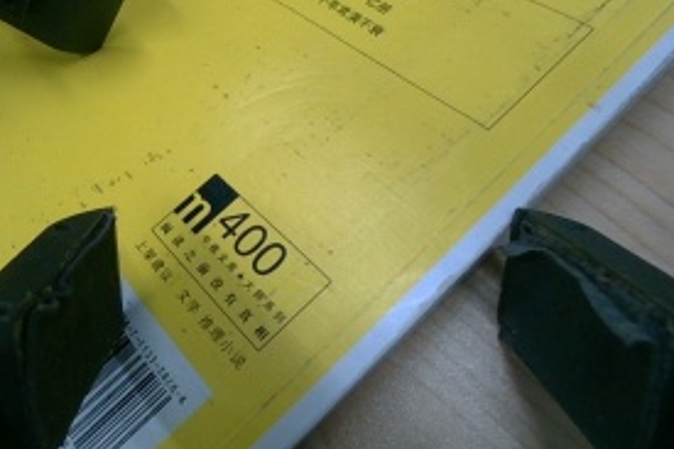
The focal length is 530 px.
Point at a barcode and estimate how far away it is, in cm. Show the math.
Pixel: (128, 396)
Edges: (70, 440), (151, 365)
Apparent size = sqrt((151 - 70)**2 + (440 - 365)**2) = 110 px
True size ~ 2.5 cm
Distance = focal length * true size / apparent size = 530 * 2.5 / 110 = 12.0 cm
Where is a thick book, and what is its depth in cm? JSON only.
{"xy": [363, 69], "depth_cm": 14.9}
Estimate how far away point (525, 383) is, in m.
0.11
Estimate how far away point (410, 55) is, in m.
0.15
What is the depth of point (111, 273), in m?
0.09
